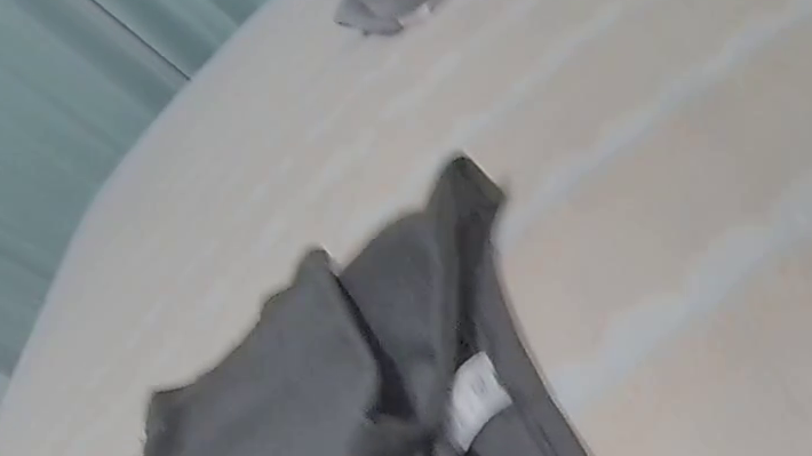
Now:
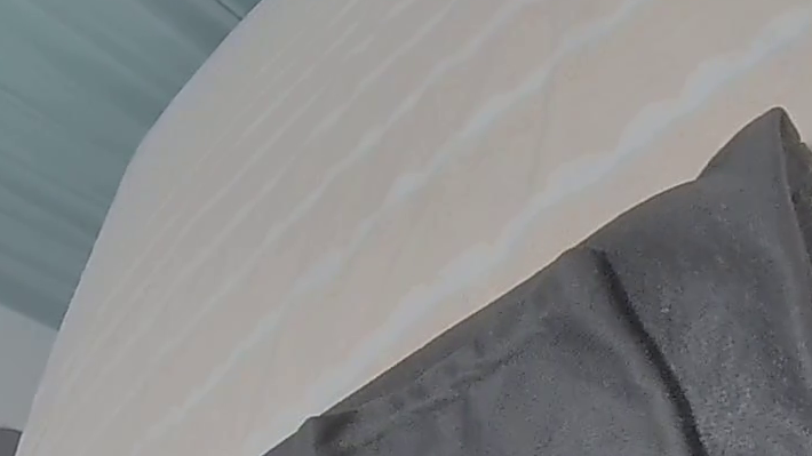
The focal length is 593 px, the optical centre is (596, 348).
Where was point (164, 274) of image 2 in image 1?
[101, 313]
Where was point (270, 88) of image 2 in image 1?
[197, 149]
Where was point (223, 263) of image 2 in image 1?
[145, 300]
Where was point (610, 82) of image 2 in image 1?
[403, 142]
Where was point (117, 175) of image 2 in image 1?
[71, 228]
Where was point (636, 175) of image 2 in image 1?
[399, 210]
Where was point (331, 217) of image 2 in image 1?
[221, 257]
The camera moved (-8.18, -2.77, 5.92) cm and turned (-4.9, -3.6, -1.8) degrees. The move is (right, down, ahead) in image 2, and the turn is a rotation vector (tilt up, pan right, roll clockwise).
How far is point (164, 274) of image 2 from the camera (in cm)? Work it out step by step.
In image 1: (101, 313)
Lens distortion: too large to triangulate
Depth by eye: about 47.5 cm
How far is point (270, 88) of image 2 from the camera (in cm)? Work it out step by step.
In image 1: (197, 149)
Lens distortion: too large to triangulate
Depth by eye: about 53.3 cm
